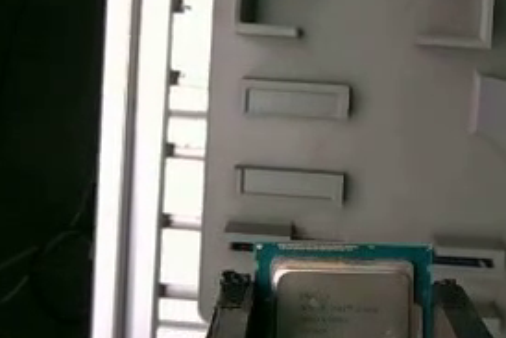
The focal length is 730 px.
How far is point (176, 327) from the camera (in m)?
0.410
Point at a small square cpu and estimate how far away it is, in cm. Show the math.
Location: (346, 337)
Endpoints: (269, 326), (424, 328)
Span in pixels = √((424 − 269)² + (328 − 326)²) = 155 px
Real span ≈ 3.3 cm
Distance from the camera = focal length × real span / span in pixels = 730 × 3.3 / 155 = 15.5 cm
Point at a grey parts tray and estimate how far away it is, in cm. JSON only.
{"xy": [403, 100], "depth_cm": 39.1}
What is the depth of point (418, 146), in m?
0.392
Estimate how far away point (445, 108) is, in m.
0.391
